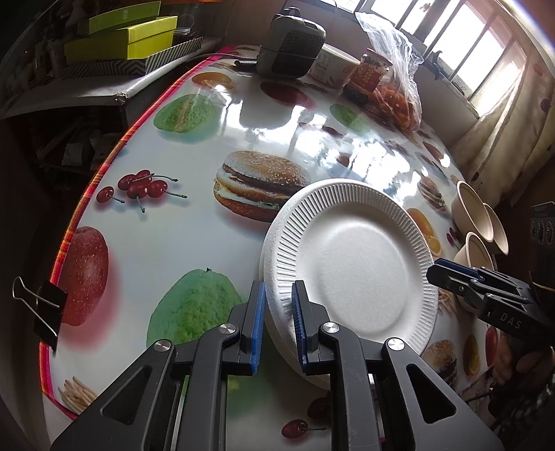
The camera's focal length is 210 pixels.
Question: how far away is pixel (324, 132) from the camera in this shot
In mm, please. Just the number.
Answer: 270

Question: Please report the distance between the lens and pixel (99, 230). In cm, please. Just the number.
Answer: 12.6

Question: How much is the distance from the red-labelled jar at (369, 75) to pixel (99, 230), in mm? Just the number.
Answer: 505

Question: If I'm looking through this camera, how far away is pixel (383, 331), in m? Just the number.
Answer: 0.142

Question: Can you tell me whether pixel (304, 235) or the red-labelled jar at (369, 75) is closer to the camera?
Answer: pixel (304, 235)

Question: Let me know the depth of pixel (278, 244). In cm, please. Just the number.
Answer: 13.9

